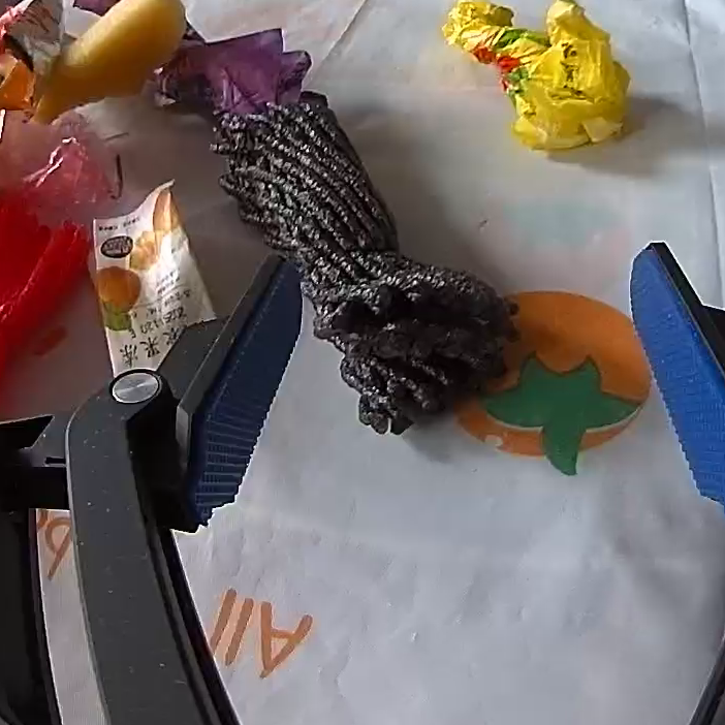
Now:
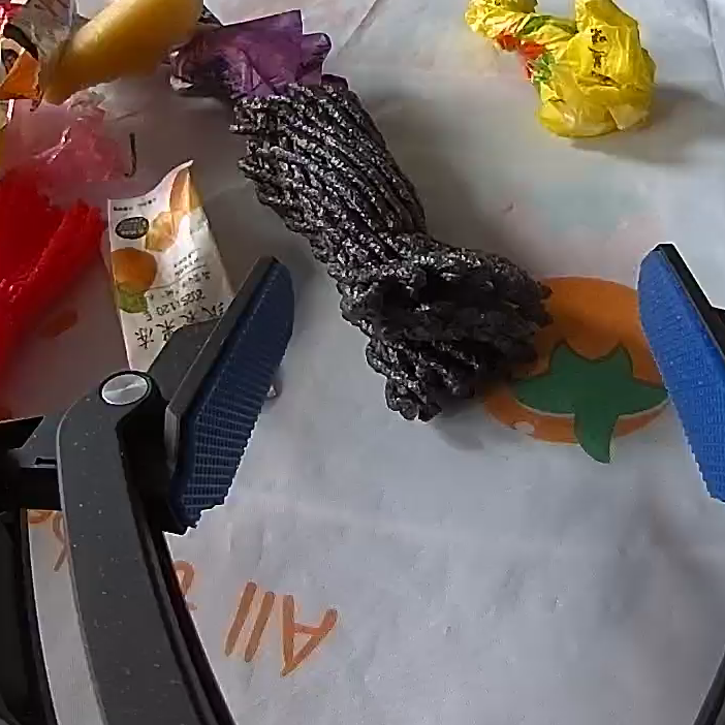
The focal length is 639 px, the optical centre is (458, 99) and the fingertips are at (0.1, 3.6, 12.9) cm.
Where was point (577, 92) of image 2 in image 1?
[550, 106]
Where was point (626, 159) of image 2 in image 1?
[599, 172]
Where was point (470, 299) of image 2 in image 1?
[437, 317]
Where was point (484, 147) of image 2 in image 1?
[459, 161]
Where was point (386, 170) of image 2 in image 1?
[359, 189]
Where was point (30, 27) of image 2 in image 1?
[24, 39]
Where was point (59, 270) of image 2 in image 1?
[48, 289]
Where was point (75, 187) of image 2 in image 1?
[63, 208]
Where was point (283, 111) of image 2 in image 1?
[260, 130]
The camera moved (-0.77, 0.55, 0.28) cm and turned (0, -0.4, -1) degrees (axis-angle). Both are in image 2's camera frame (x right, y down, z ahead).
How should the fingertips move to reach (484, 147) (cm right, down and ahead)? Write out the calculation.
In image 1: (459, 161)
Lens distortion: small
With the camera's turn undone = (459, 161) rotated by (0, 0.4, 1) degrees = (462, 161)
Parallax in x = 462 - 484 = -22 px
Pixels from centre = 462 - 458 = 4 px
Depth = (focal length * move right - pixels from centre * move ahead) / parallax = (639 * (-0.77) - 4 * 0.28) / (-22) = (-492.03 - 1.12) / (-22) = -493.15 / (-22) = 22.4 cm
Right of the camera = (x - centre x) * depth / focal length = (484 - 458) * 22.4 / 639 = 0.9 cm
Down from the camera = (y - centre y) * depth / focal length = (147 - 99) * 22.4 / 639 = 1.7 cm
Offset = (right, down, depth) - fingertips = (0.9, 1.7, 22.4) - (0.1, 3.6, 12.9) = (0.8, -1.9, 9.5) cm
Is that point where the fingertips would close? no
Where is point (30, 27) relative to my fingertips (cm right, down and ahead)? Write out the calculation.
In image 1: (24, 39)
Lens distortion: too large to triangulate
Estimated depth ~ 21.0 cm
Right of the camera ~ -16.9 cm
Down from the camera ~ -2.8 cm
Offset = (right, down, depth) - fingertips = (-16.9, -2.8, 21.0) - (0.1, 3.6, 12.9) = (-17.0, -6.4, 8.1) cm
Is that point where the fingertips would close? no
